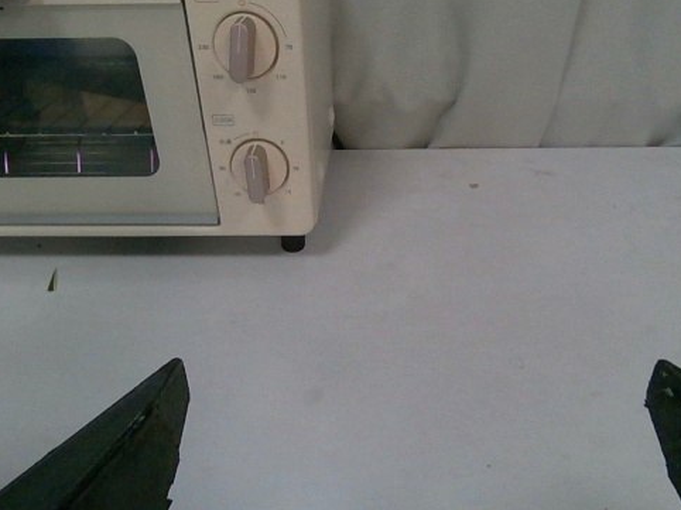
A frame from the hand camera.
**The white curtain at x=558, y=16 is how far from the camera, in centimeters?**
roughly 49.1 centimeters

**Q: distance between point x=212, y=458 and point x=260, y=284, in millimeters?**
roughly 140 millimeters

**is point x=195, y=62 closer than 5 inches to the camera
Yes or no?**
no

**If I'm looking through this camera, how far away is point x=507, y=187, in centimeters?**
roughly 50.3 centimeters

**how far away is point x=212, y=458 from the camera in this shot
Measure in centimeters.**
roughly 26.9 centimeters

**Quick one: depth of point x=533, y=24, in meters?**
roughly 0.496 meters

